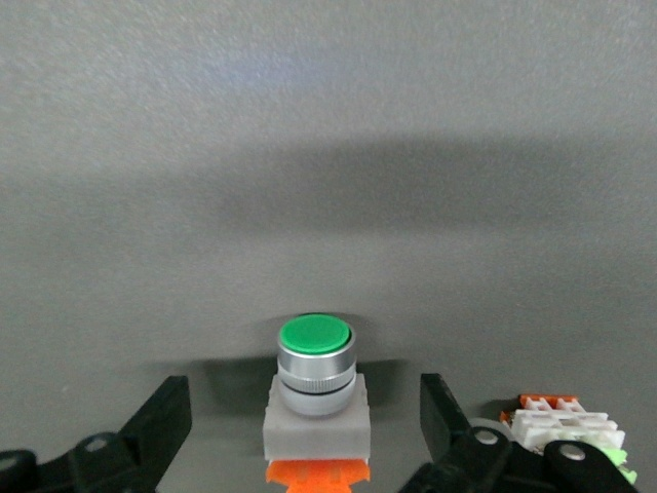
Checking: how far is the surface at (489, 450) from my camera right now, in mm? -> 100 mm
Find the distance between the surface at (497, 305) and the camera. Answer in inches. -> 6.0 in
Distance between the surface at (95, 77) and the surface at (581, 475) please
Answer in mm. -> 171 mm
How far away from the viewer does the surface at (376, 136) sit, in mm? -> 131 mm
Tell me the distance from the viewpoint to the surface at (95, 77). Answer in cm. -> 12.4 cm
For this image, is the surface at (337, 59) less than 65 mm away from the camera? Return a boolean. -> false
